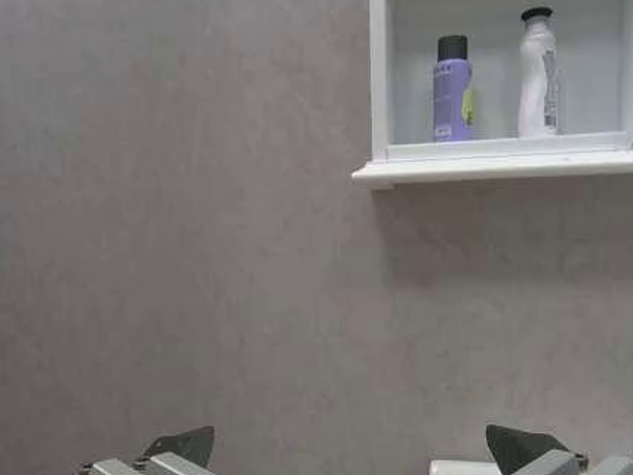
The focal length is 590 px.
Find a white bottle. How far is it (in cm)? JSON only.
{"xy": [537, 49], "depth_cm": 55.5}
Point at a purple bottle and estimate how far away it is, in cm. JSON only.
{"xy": [452, 71], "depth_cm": 56.6}
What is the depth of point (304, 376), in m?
0.768
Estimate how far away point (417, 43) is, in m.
0.641
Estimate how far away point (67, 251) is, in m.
0.766
